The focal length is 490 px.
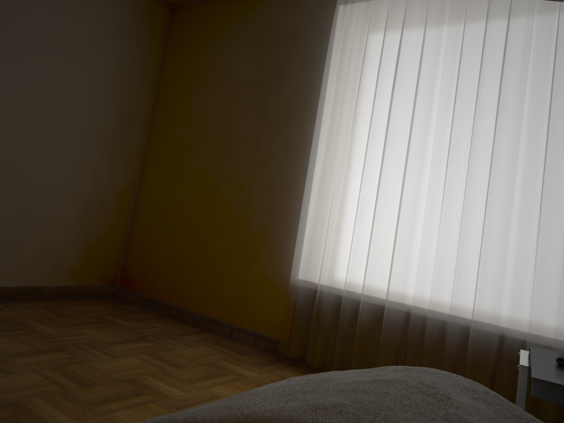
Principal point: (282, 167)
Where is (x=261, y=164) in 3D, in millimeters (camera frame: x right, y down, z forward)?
(-140, -22, 3292)

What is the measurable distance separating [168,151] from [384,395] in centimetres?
323

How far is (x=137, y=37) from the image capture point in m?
3.93

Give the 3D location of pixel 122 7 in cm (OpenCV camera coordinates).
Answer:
(-125, -125, 380)

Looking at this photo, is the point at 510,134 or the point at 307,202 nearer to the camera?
the point at 510,134

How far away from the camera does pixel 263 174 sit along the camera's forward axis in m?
3.27

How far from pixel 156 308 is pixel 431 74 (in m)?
2.53

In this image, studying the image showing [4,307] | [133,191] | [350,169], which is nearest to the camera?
[350,169]

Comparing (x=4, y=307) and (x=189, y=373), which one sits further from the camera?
(x=4, y=307)

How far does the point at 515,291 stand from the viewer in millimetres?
2203

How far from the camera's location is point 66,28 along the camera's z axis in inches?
135

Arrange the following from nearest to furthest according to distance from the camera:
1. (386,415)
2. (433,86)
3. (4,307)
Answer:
(386,415)
(433,86)
(4,307)

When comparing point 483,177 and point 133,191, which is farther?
point 133,191

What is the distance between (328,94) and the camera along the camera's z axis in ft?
9.79

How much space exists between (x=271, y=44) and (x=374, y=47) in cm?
86

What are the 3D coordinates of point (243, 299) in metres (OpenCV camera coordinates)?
(-0.25, 0.86, 3.17)

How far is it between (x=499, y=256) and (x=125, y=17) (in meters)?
3.17

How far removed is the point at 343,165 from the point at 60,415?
1823 mm

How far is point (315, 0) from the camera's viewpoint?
3.29 m

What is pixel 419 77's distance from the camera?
264cm

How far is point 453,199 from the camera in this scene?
8.00 ft

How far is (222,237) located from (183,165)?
71cm

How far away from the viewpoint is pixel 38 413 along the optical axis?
1.70 meters
